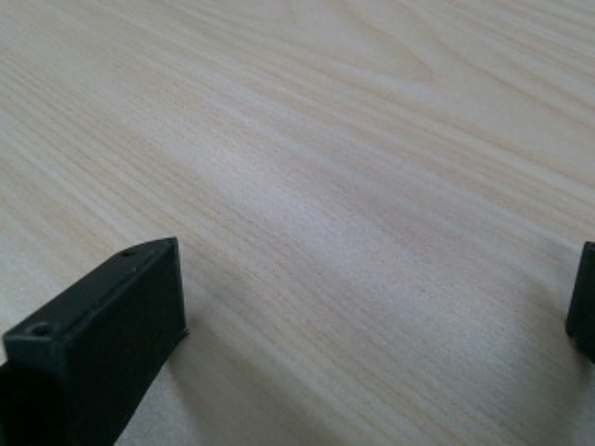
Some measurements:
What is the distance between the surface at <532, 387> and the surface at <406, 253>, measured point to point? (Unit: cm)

4.2 centimeters

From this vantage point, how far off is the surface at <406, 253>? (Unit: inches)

4.1 inches

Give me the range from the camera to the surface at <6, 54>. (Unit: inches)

5.9 inches

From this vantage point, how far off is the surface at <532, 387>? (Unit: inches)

3.4 inches

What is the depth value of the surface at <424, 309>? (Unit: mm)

97 millimeters

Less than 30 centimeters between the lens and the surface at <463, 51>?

yes

